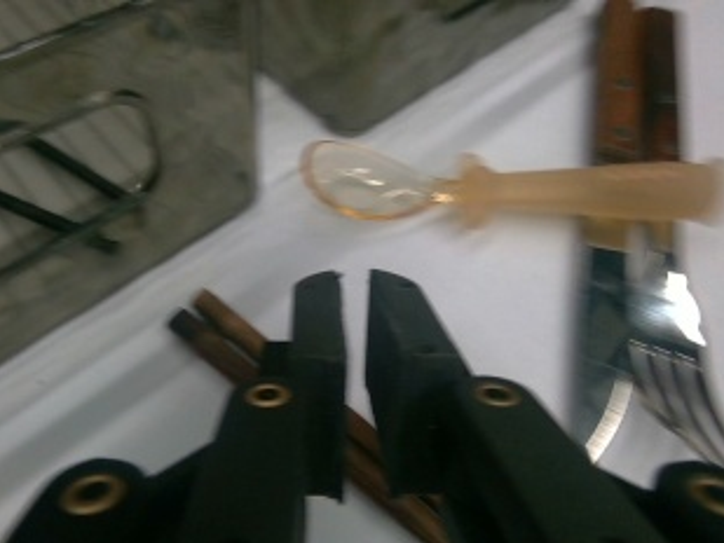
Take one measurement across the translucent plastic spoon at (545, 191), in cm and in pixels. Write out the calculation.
Real span ≈ 12.6 cm
Edges: (302, 177), (718, 202)
Span in the image = √((718 - 302)² + (202 - 177)²) = 417 px
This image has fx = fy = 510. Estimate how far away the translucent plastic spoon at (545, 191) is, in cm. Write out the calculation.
Depth = focal length · real span / span in the image = 510 · 12.6 / 417 = 15.4 cm
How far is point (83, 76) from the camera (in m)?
0.09
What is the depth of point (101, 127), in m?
0.18
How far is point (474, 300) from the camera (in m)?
0.15
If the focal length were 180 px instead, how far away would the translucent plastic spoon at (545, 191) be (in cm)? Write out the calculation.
Depth = focal length · real span / span in the image = 180 · 12.6 / 417 = 5.4 cm
